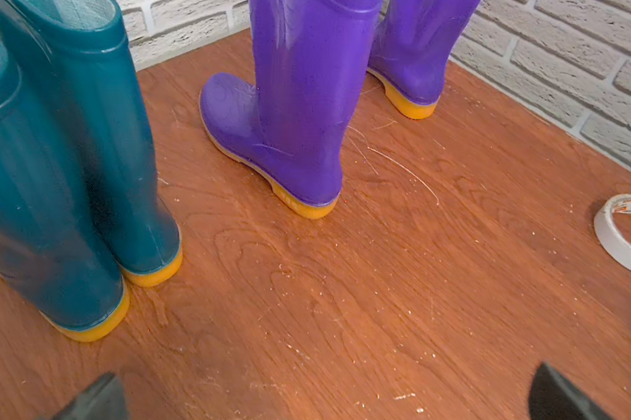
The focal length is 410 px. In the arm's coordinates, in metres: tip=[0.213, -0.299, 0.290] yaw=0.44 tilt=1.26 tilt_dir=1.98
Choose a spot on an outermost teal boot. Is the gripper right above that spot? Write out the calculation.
Outermost teal boot: at (56, 19)
Spot straight below the gripper: below the image
Offset right in the image ≈ -0.144 m
Offset up in the image ≈ 0.167 m
Image right, in the arm's axes = (cos(yaw), sin(yaw)) = (cos(0.44), sin(0.44)) = (0.905, 0.426)
Image up, in the arm's axes = (-sin(yaw), cos(yaw)) = (-0.426, 0.905)
Move = offset right · image right + offset up · image up = -0.144 · (0.905, 0.426) + 0.167 · (-0.426, 0.905) = (-0.201, 0.090) m
Goal = tip + move = (0.213, -0.299) + (-0.201, 0.090) = (0.012, -0.209) m
Distance to move = √((-0.201)² + 0.090²) = 0.220 m
Lined up (within 0.02 m)? 0.220 ≥ 0.02, so no
